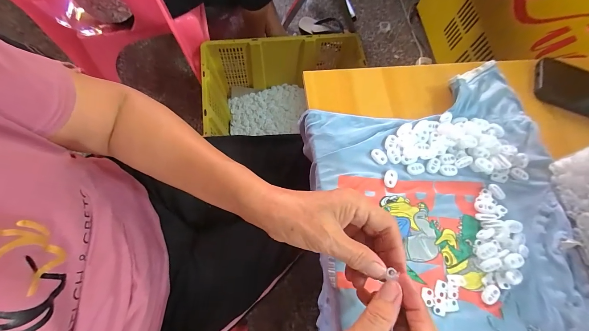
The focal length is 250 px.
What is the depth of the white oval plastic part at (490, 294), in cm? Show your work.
Edge pixels: (490, 284), (490, 305)
Real size ≈ 2.4 cm
Apparent size = 305 − 284 = 21 px
Depth = focal length × real size / apparent size = 250 × 2.4 / 21 = 28.6 cm
